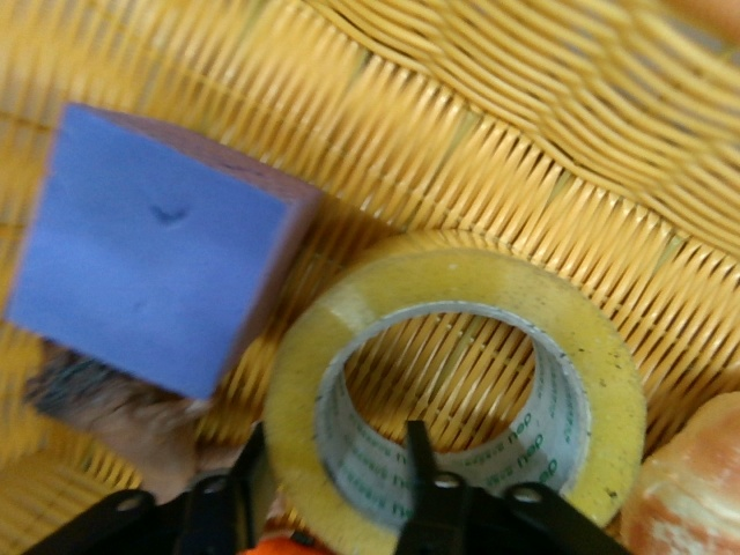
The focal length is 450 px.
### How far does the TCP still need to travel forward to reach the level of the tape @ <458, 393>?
16 millimetres

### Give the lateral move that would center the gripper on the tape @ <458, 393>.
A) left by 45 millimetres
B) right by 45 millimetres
B

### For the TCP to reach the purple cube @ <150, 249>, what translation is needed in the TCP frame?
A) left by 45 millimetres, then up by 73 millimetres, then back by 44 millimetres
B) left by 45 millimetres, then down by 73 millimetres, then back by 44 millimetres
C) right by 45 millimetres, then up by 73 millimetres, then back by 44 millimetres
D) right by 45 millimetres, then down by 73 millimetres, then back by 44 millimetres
A

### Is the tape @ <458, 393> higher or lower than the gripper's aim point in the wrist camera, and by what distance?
up by 12 millimetres

